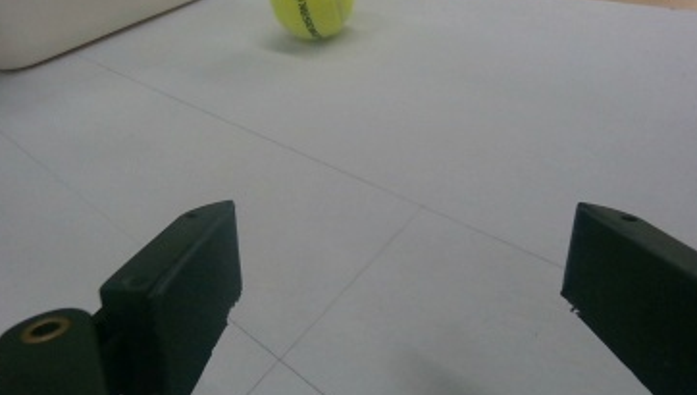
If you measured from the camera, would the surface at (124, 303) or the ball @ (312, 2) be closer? the surface at (124, 303)
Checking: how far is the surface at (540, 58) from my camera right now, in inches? about 11.4 in
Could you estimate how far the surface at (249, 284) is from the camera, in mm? about 174 mm
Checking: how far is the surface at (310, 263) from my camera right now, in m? about 0.178 m
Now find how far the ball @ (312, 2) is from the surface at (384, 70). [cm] about 7.6 cm
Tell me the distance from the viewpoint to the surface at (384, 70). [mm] about 298 mm
